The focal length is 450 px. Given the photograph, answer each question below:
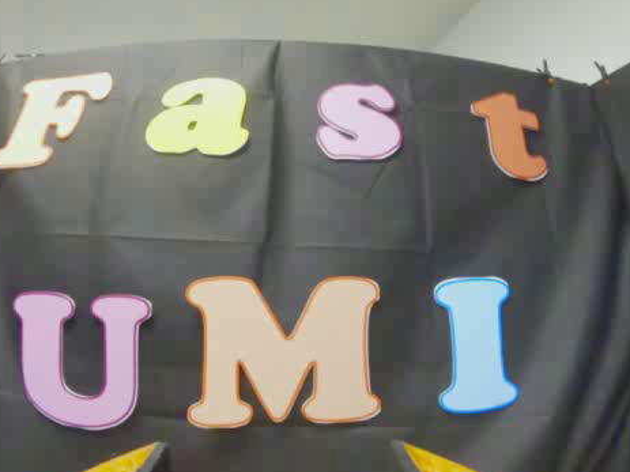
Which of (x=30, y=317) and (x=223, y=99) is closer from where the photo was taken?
(x=30, y=317)

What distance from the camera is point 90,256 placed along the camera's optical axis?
82.4 centimetres

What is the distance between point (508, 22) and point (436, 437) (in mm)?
2029

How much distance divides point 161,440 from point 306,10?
2445 millimetres

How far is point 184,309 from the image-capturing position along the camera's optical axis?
0.802 metres

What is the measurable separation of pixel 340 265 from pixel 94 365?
0.525 meters

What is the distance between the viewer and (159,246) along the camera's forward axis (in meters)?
0.847

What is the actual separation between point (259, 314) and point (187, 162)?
0.413 m

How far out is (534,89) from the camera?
1142 millimetres

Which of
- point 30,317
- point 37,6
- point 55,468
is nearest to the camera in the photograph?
point 55,468

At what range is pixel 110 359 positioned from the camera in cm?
73.2

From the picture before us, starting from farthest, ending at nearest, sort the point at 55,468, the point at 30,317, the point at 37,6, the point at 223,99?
the point at 37,6
the point at 223,99
the point at 30,317
the point at 55,468

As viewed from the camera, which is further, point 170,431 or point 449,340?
point 449,340

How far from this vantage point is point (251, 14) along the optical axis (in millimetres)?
2227

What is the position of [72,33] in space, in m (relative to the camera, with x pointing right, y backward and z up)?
(-1.407, -2.131, 1.446)

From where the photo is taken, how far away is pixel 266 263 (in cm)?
85.4

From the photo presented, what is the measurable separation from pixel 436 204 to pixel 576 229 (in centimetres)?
36.1

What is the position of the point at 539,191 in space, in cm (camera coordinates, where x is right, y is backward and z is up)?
(54.2, -98.4, 13.6)

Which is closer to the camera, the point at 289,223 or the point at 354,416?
the point at 354,416

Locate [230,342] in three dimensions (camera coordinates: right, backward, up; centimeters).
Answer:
(-15.3, -77.8, -21.9)

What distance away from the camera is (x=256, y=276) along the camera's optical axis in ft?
2.754

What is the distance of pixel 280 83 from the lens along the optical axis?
1045 millimetres

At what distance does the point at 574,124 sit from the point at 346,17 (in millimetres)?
1707
